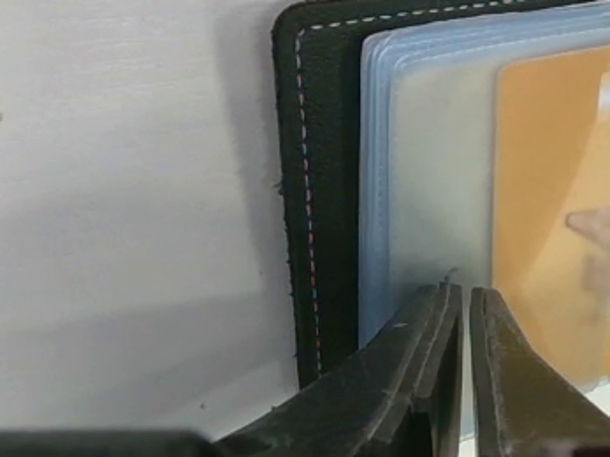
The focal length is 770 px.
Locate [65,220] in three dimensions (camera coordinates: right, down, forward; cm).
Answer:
(-3.5, -0.1, 12.6)

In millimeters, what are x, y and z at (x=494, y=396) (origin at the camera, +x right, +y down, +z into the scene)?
(22, 19, 86)

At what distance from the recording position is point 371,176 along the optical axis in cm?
13.2

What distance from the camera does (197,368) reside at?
0.146 m

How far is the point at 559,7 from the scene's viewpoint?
13.3 cm

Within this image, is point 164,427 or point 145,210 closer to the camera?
point 145,210

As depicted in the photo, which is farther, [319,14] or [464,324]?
[464,324]

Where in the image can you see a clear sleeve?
(440,180)

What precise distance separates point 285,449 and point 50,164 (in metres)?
0.067

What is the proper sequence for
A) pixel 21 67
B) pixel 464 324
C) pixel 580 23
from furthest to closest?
pixel 464 324 > pixel 580 23 > pixel 21 67

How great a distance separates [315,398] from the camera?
0.091m

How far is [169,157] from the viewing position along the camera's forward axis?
12.7 cm

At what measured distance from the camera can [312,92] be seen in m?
0.121

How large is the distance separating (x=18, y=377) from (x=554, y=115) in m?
0.102

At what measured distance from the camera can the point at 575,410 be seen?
8.0 cm

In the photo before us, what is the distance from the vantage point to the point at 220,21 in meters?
0.121
